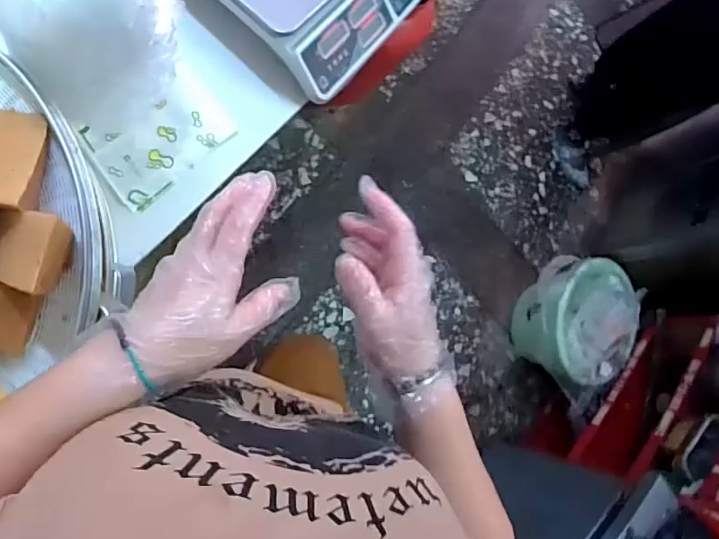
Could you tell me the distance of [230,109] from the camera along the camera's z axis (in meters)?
0.712

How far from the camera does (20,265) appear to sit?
1.215 ft

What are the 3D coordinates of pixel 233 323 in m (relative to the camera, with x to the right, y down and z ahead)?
(-0.080, 0.036, 0.351)

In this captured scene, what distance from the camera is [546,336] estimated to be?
1.491m

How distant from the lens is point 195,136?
693 millimetres

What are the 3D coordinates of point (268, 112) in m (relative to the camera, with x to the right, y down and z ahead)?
(-0.122, -0.215, 0.732)

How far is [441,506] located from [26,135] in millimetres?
454

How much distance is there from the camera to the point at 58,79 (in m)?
0.452

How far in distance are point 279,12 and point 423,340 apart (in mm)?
476

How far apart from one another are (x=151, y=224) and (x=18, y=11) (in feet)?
1.134

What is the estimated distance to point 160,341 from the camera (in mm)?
330

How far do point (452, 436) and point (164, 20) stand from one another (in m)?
0.481

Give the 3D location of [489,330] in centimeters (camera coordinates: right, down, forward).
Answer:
(41.1, 19.5, 169.6)

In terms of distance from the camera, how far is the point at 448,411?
430 mm

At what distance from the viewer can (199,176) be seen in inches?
27.46

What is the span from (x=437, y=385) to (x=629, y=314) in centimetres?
121.8

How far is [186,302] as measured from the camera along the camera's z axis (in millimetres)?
341
